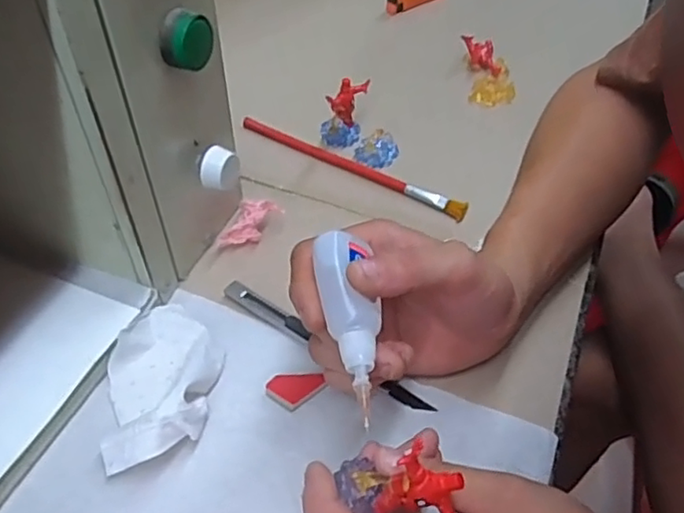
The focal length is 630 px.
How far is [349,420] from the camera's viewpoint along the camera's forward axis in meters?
0.34

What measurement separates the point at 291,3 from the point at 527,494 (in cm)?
59.4

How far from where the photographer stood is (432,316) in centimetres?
34.0

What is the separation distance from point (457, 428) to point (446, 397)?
0.02m

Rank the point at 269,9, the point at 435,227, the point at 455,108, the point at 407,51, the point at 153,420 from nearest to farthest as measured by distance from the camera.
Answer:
the point at 153,420, the point at 435,227, the point at 455,108, the point at 407,51, the point at 269,9

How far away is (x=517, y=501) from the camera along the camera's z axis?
0.25 m

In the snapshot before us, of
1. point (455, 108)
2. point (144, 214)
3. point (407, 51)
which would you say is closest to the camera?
point (144, 214)

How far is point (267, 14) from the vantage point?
0.68 m

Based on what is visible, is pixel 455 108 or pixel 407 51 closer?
pixel 455 108

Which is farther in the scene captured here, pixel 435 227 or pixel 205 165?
pixel 435 227

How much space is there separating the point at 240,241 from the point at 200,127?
0.09 m

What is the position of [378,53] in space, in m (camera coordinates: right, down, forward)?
(0.037, -0.199, 0.629)

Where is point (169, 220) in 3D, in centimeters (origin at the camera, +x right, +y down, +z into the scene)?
(-10.2, -2.1, 37.8)

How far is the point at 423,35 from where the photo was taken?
64.4 centimetres

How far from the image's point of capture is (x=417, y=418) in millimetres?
344

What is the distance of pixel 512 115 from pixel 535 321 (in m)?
0.23

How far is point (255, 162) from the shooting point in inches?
19.23

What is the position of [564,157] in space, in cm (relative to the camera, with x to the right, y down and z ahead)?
(14.5, -6.4, 40.9)

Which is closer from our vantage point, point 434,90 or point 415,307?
point 415,307

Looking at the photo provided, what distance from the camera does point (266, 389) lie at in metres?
0.35

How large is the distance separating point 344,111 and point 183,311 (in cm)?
20.7

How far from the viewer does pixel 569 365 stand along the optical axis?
1.221 feet

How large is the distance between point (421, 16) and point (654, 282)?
0.36 meters
